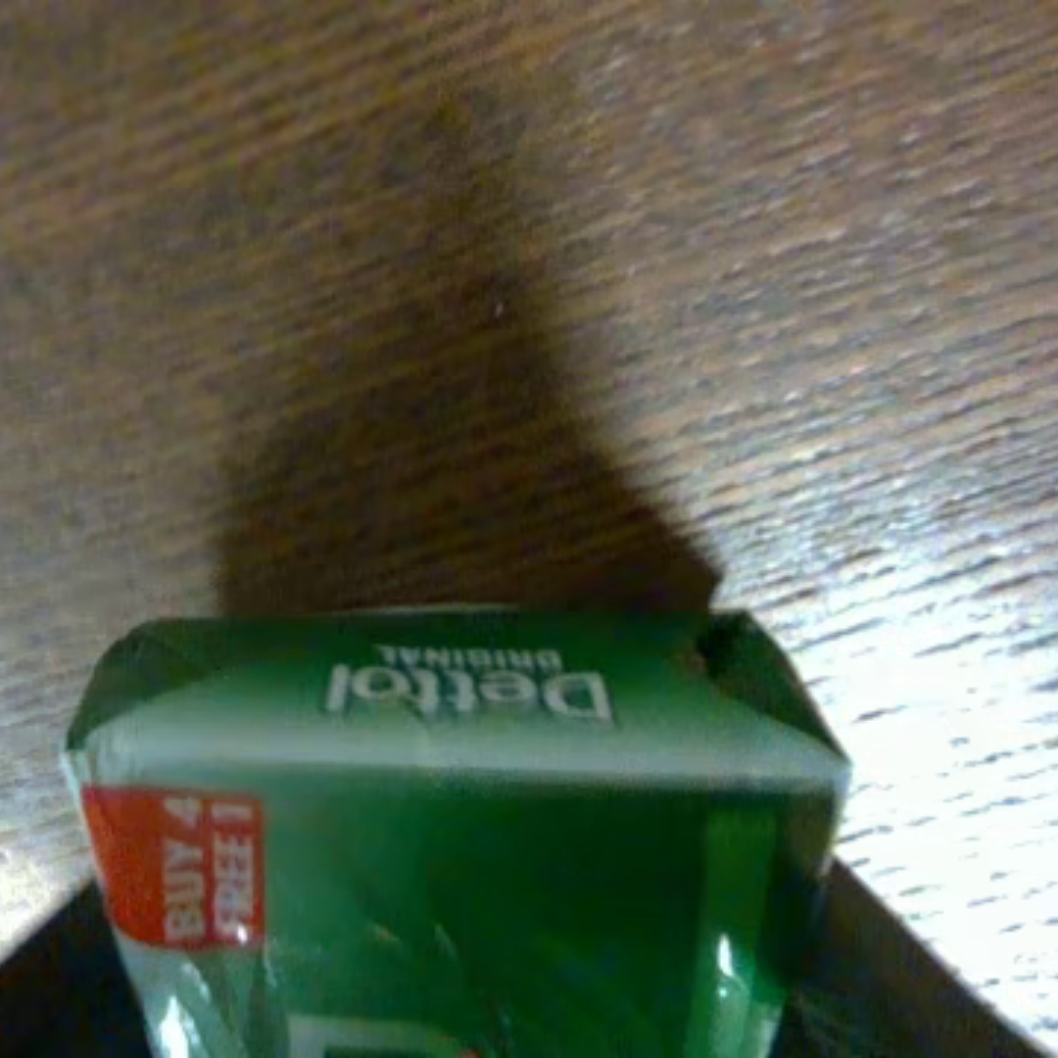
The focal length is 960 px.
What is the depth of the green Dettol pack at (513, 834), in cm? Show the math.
True size ≈ 4.9 cm
Edge pixels: (92, 834), (830, 834)
Size in pixels = 830 - 92 = 738 px
Distance = focal length × true size / size in pixels = 960 × 4.9 / 738 = 6.4 cm
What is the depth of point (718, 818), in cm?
6.1
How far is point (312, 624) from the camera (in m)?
0.077
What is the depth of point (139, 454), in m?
0.084
